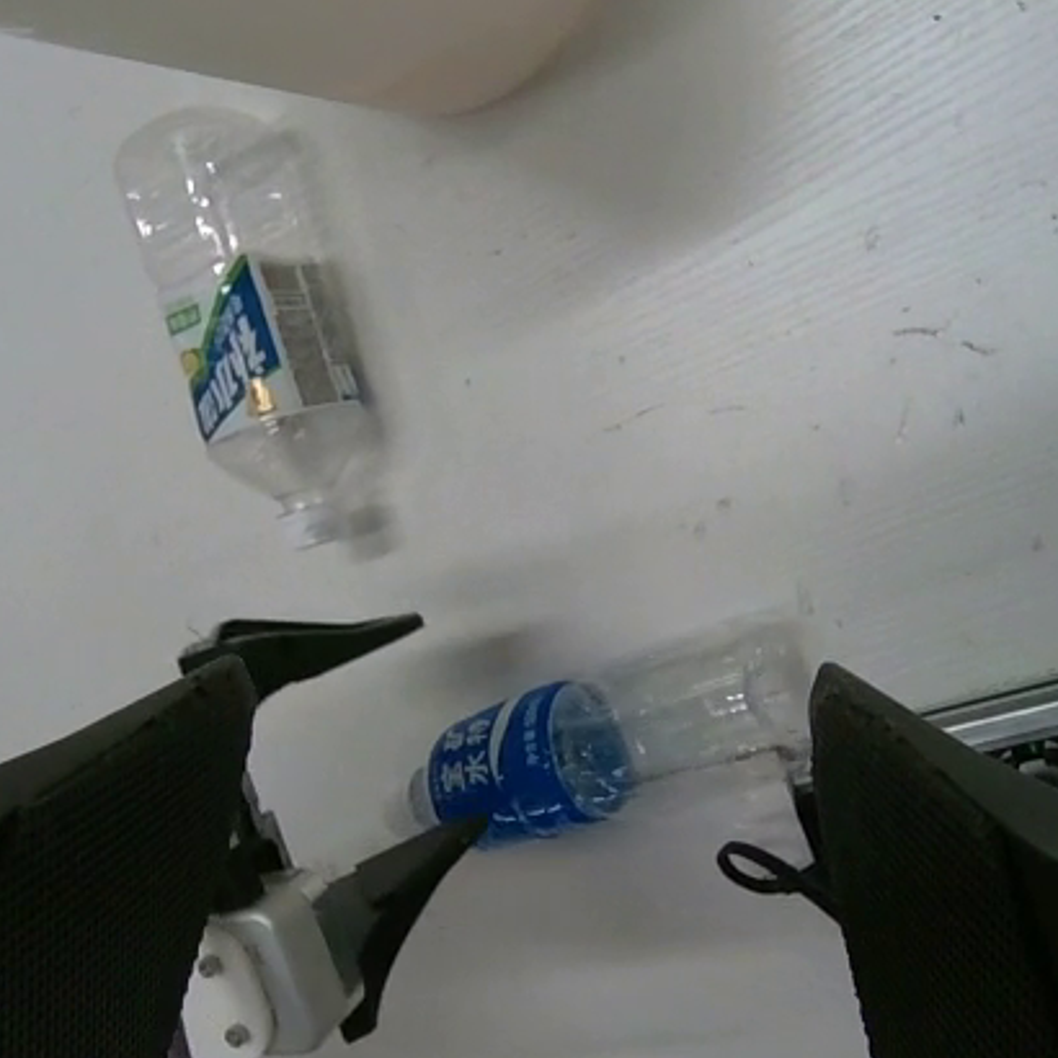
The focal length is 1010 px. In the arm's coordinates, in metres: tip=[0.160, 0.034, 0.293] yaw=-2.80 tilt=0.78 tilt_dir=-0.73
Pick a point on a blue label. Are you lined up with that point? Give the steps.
Blue label: pixel (241, 347)
Where the gripper would land if lowered vertically: (864, 470)
Gap right in the picture ≈ -0.257 m
Gap up in the picture ≈ 0.046 m
Picture right, in the arm's axes = (cos(yaw), sin(yaw)) = (cos(-2.80), sin(-2.80)) = (-0.942, -0.335)
Picture up, in the arm's axes = (-sin(yaw), cos(yaw)) = (0.335, -0.942)
Move = gap right × picture right + gap up × picture up = -0.257 × (-0.942, -0.335) + 0.046 × (0.335, -0.942) = (0.258, 0.043) m
Goal = tip + move = (0.160, 0.034) + (0.258, 0.043) = (0.418, 0.077) m
Distance to move = √(0.258² + 0.043²) = 0.262 m
Lined up (within 0.02 m)? 0.262 ≥ 0.02, so no
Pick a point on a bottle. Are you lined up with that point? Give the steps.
Bottle: pixel (236, 256)
Where the gripper would land if lowered vertically: (864, 470)
Gap right in the picture ≈ -0.269 m
Gap up in the picture ≈ 0.084 m
Picture right, in the arm's axes = (cos(yaw), sin(yaw)) = (cos(-2.80), sin(-2.80)) = (-0.942, -0.335)
Picture up, in the arm's axes = (-sin(yaw), cos(yaw)) = (0.335, -0.942)
Move = gap right × picture right + gap up × picture up = -0.269 × (-0.942, -0.335) + 0.084 × (0.335, -0.942) = (0.282, 0.011) m
Goal = tip + move = (0.160, 0.034) + (0.282, 0.011) = (0.442, 0.045) m
Distance to move = √(0.282² + 0.011²) = 0.282 m
Lined up (within 0.02 m)? 0.282 ≥ 0.02, so no
